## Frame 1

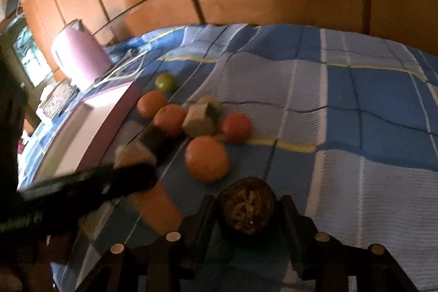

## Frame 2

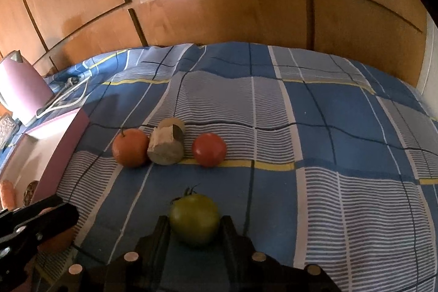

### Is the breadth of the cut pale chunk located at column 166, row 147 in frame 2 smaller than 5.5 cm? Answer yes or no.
yes

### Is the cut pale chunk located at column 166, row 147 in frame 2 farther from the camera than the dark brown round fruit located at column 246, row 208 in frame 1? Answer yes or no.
yes

